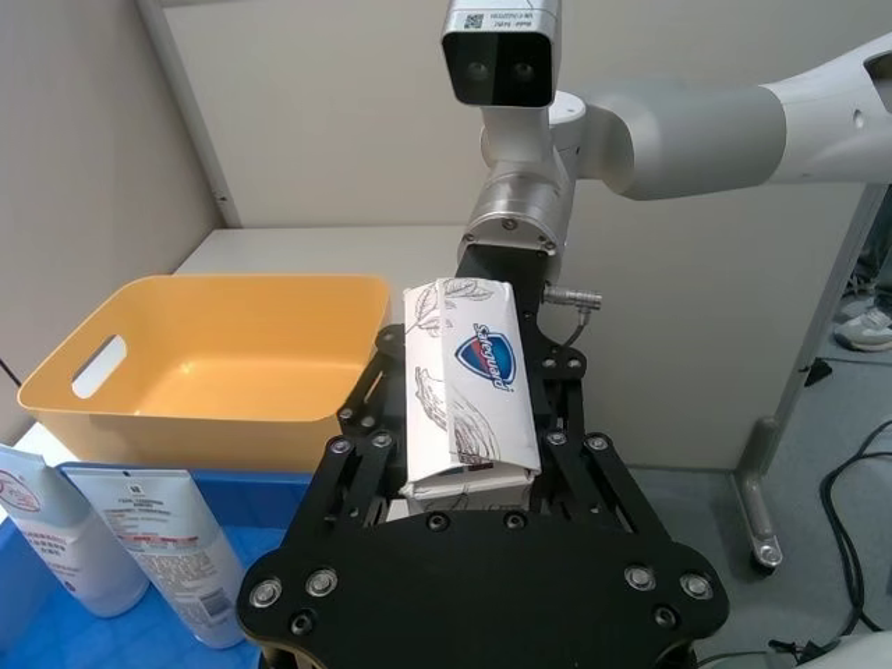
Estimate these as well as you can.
How far from the camera would you say the large yellow bin is? Reply in plain English. Answer: About 0.564 metres.
Does the blue label surpass 0.04 metres in width? Yes or no? Answer: no
Find the distance between the blue label and the camera. Reply in plain English. Answer: Estimated at 0.159 metres.
